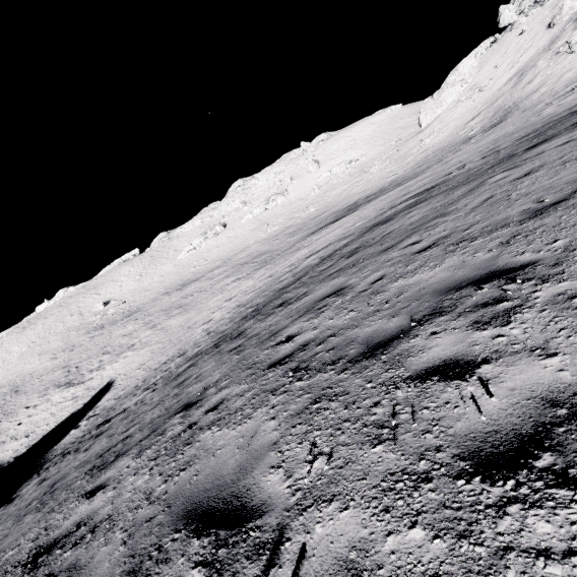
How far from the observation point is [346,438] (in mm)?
2833

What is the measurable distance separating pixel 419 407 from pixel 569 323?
1478 mm

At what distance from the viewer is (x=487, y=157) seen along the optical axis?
1647cm

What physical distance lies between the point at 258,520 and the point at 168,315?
40.4 meters

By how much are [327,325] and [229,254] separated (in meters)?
56.2

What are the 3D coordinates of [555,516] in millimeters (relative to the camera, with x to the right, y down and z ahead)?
(1310, 1120, 1589)

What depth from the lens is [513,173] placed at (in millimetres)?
9544

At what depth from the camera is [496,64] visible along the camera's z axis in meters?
47.8

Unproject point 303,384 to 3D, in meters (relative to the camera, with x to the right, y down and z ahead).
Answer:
(0.20, 1.27, 4.30)

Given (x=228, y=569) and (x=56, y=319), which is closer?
(x=228, y=569)

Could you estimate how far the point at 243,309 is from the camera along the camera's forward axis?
61.8 ft

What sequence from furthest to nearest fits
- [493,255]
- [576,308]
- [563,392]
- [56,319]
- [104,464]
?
[56,319] → [104,464] → [493,255] → [576,308] → [563,392]

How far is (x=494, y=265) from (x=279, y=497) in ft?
13.2

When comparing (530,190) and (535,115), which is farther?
(535,115)

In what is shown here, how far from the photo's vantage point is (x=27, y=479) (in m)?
16.5

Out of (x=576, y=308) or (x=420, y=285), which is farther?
(x=420, y=285)

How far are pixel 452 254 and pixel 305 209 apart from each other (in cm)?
5510

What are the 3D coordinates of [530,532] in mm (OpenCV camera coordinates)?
(1180, 1189, 1576)

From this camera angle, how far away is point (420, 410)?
2.71 m

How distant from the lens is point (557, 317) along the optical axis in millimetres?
2907

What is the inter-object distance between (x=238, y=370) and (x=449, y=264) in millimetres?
4541

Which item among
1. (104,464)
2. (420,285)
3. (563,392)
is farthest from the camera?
(104,464)

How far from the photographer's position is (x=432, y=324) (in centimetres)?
388
